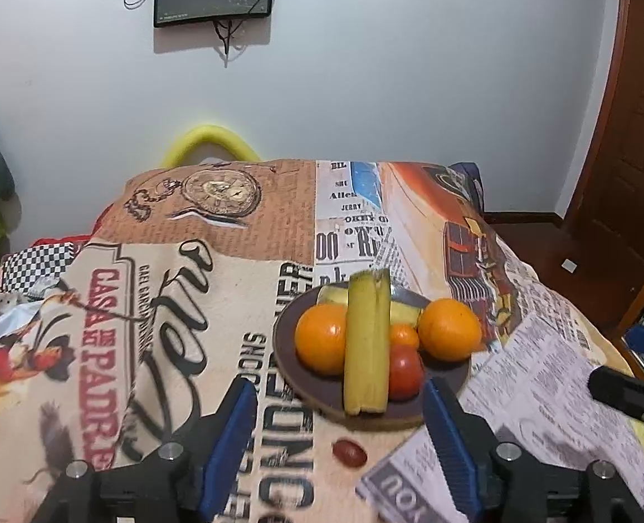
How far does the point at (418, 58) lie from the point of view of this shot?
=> 1186 mm
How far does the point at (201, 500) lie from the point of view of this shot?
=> 59 mm
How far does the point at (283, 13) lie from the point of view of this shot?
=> 979 mm
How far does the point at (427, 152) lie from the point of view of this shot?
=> 1469 mm
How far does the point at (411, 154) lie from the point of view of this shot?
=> 1453 mm
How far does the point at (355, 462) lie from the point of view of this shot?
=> 224 mm
